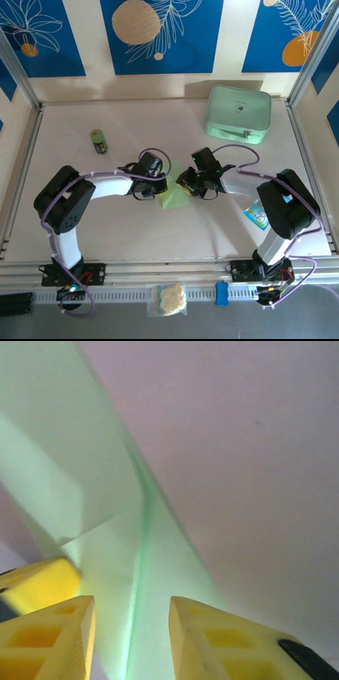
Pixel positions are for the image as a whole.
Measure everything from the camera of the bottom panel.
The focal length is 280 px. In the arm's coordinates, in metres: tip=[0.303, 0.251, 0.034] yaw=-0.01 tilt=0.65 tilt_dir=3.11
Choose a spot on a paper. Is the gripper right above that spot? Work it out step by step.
Paper: at (116, 532)
Where the gripper would land: (166, 575)
Offset right in the image ≈ -0.026 m
Offset up in the image ≈ 0.011 m
Image right, in the arm's axes = (cos(yaw), sin(yaw)) = (cos(-0.01), sin(-0.01)) = (1.000, -0.010)
Image up, in the arm's axes = (-sin(yaw), cos(yaw)) = (0.010, 1.000)
Move = offset right × image right + offset up × image up = -0.026 × (1.000, -0.010) + 0.011 × (0.010, 1.000) = (-0.026, 0.011) m
Target = tip + move = (0.303, 0.251) + (-0.026, 0.011) = (0.277, 0.262) m
Distance to move = √((-0.026)² + 0.011²) = 0.028 m
Lined up (within 0.02 m)? 0.028 ≥ 0.02, so no
